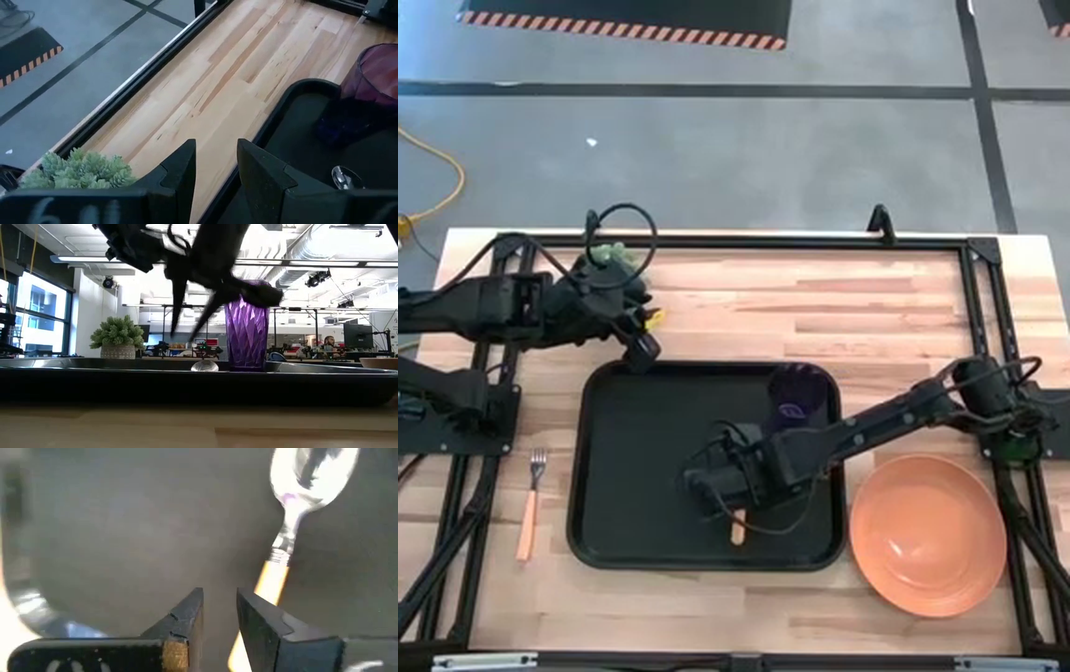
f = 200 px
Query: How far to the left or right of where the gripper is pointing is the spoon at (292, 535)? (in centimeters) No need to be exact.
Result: 5 cm to the right
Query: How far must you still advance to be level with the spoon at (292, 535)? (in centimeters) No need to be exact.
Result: roughly 4 cm
